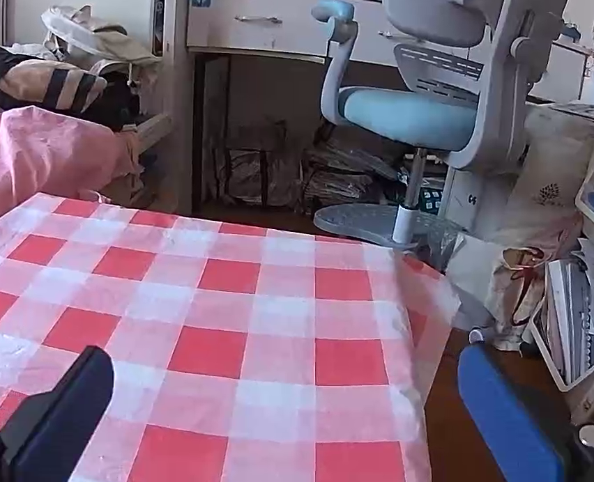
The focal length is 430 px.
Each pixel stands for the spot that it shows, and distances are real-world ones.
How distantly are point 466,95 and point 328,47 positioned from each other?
54.1 cm

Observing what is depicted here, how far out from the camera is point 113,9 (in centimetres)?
106.7

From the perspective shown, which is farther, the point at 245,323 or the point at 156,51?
the point at 156,51

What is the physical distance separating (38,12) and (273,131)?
3.336 feet

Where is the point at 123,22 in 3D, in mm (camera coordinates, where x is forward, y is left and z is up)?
(1088, 514, 651)

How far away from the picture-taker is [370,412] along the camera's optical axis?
292mm

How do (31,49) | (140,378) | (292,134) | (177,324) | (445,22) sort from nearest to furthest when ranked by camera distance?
(140,378)
(177,324)
(445,22)
(31,49)
(292,134)

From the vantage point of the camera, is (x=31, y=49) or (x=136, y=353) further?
(x=31, y=49)

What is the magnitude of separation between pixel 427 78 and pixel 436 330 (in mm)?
489

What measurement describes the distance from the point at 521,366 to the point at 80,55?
1412mm

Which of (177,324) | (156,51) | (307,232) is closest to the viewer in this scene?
(177,324)

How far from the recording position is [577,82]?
1095mm

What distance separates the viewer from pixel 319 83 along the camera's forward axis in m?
1.68

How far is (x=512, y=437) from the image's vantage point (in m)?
0.08

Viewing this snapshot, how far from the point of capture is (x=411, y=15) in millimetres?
655

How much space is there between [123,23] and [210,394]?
1.19 meters

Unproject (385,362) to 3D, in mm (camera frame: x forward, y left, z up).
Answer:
(341, -74, -101)

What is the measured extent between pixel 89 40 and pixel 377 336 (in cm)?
101.5

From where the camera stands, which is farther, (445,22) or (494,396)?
(445,22)

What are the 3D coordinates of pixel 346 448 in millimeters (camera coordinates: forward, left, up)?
(263, -34, -139)

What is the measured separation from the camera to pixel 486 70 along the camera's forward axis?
62.7cm

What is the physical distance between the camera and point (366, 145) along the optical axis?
163.6 centimetres

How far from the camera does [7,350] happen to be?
0.29 metres
